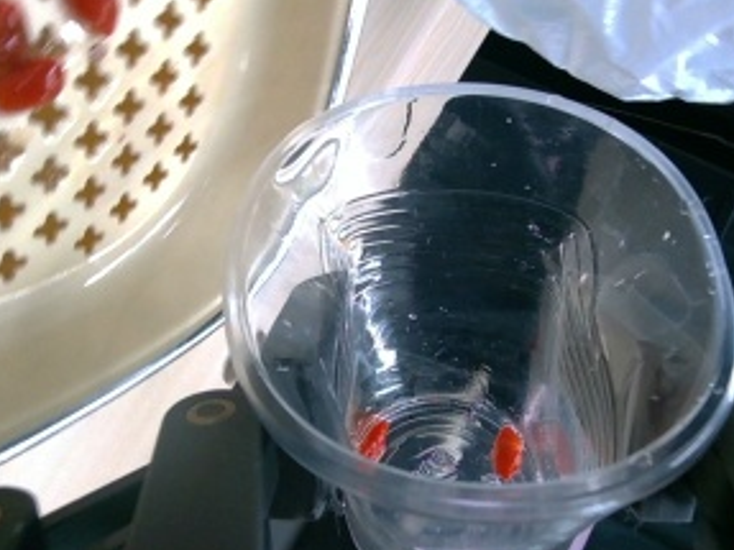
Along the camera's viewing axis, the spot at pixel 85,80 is 24 centimetres out.
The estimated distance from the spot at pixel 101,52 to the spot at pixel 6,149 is 5 centimetres.
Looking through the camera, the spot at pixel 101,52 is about 24 centimetres away.
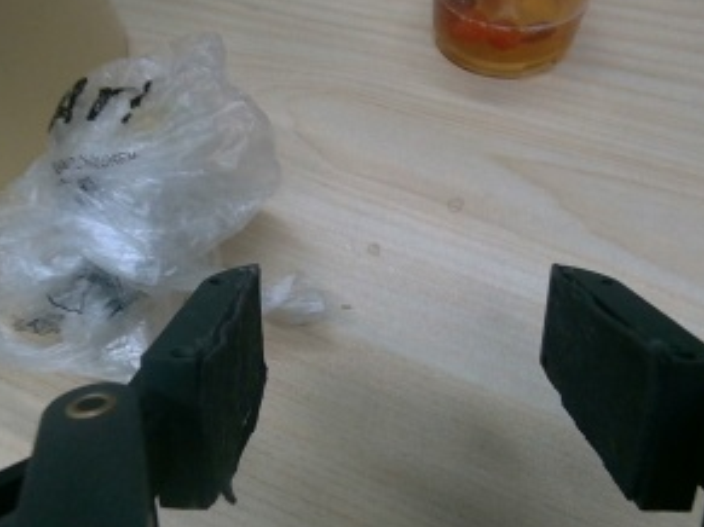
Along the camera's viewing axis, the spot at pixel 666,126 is 16 centimetres out.
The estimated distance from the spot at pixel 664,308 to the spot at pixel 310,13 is 16 centimetres.
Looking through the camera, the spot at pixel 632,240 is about 14 centimetres away.
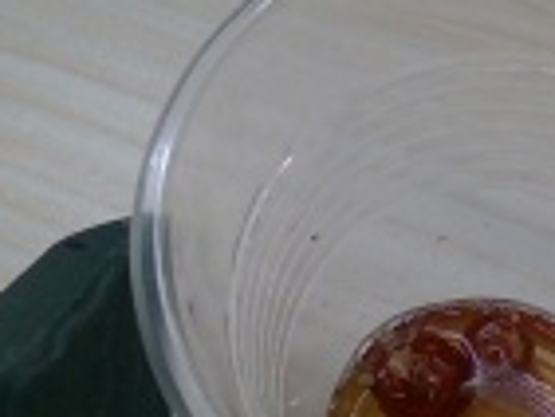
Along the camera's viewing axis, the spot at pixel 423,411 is 14 centimetres out.
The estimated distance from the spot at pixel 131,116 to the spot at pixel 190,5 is 4 centimetres.
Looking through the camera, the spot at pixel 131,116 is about 21 centimetres away.
